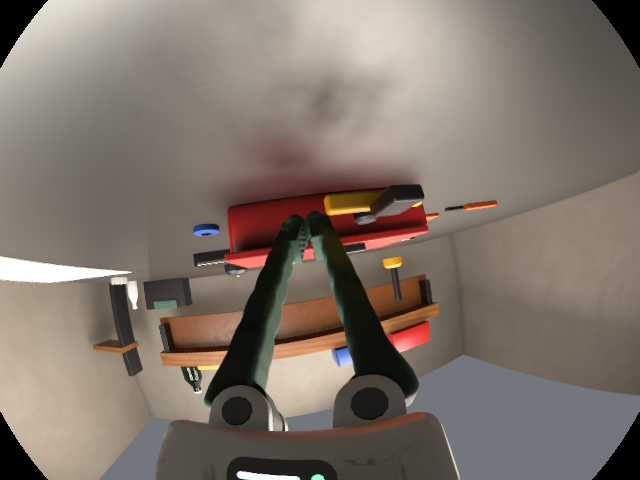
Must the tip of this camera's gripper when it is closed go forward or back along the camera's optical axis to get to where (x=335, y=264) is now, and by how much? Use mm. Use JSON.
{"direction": "back", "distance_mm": 68}

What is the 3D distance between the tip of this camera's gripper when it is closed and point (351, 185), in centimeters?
7.5

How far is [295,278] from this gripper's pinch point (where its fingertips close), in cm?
216.8

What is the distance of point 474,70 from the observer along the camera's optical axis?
64 mm

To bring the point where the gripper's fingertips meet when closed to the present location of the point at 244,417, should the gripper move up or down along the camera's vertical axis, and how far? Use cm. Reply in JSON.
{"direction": "down", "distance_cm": 5.5}

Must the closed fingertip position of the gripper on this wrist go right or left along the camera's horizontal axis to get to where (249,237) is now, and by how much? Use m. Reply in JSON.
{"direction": "left", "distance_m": 0.058}

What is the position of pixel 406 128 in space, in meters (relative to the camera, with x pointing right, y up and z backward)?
(0.055, 0.072, -0.120)

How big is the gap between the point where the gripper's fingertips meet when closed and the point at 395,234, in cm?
9.6

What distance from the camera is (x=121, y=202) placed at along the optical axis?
0.428 feet

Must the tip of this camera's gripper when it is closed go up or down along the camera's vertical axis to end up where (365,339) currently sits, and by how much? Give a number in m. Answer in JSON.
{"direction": "down", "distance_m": 0.041}

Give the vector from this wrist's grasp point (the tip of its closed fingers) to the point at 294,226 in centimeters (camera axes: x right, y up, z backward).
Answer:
(-0.8, 0.1, 1.7)

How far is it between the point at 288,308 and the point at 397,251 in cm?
148.8

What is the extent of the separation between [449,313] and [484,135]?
10.364ft

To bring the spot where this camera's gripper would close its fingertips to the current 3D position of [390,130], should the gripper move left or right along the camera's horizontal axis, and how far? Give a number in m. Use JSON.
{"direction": "right", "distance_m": 0.055}

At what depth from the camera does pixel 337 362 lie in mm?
1631

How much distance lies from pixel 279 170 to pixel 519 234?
2607 millimetres

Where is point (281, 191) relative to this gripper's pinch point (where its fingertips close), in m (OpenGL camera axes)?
(-0.026, 0.036, -0.027)

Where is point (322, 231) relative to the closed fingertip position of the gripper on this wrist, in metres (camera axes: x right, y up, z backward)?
(0.012, -0.004, 0.032)

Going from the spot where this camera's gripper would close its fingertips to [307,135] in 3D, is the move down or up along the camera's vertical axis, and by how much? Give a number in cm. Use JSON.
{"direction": "up", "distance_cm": 5.2}

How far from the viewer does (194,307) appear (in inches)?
79.93
